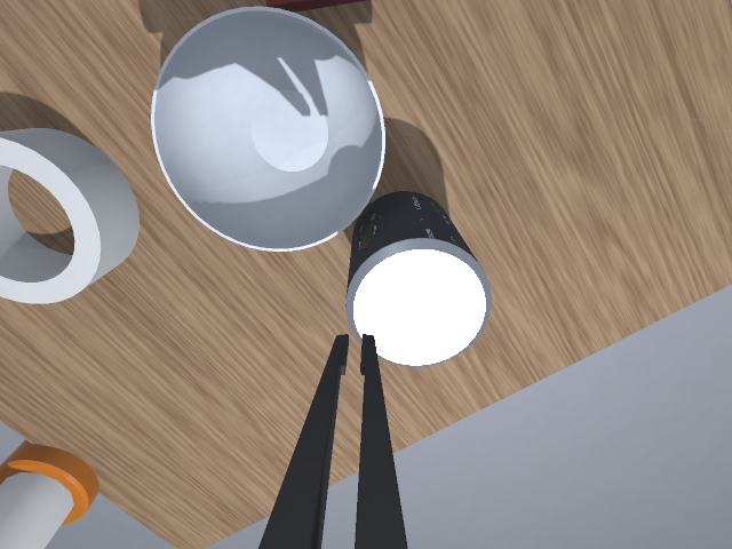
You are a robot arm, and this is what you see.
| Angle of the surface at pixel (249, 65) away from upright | 43° |
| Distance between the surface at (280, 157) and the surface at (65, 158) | 128 mm |
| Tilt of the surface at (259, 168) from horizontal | 39° |
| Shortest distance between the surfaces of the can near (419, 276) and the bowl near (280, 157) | 10 mm |
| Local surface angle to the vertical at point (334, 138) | 51° |
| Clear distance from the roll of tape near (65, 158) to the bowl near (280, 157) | 62 mm |
